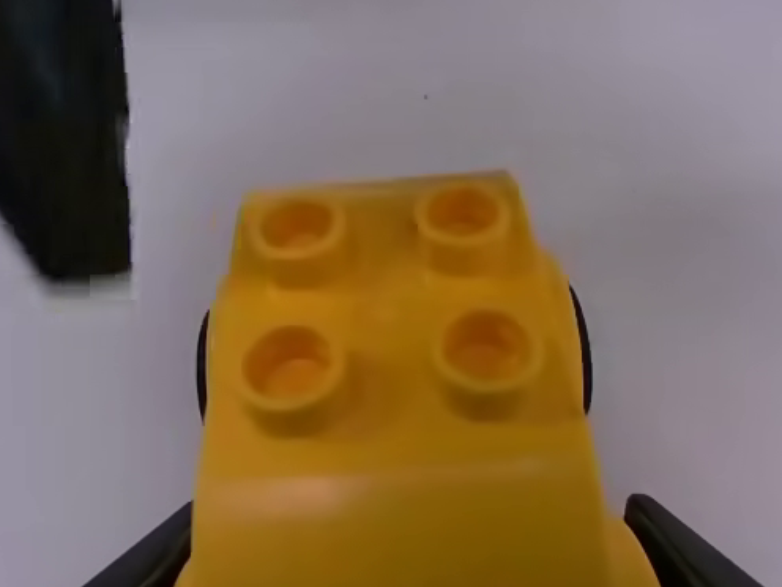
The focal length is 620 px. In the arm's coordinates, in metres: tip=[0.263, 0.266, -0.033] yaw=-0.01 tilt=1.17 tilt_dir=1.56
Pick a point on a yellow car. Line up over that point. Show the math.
Yellow car: at (387, 347)
Going straight down, the gripper lands at: (424, 534)
Gap right in the image ≈ -0.003 m
Gap up in the image ≈ 0.003 m
Image right, in the arm's axes = (cos(yaw), sin(yaw)) = (cos(-0.01), sin(-0.01)) = (1.000, -0.010)
Image up, in the arm's axes = (-sin(yaw), cos(yaw)) = (0.010, 1.000)
Move = gap right × image right + gap up × image up = -0.003 × (1.000, -0.010) + 0.003 × (0.010, 1.000) = (-0.003, 0.003) m
Target = tip + move = (0.263, 0.266) + (-0.003, 0.003) = (0.260, 0.269) m
Distance to move = √((-0.003)² + 0.003²) = 0.004 m
Lined up already (within 0.02 m)? 0.004 < 0.02, so yes
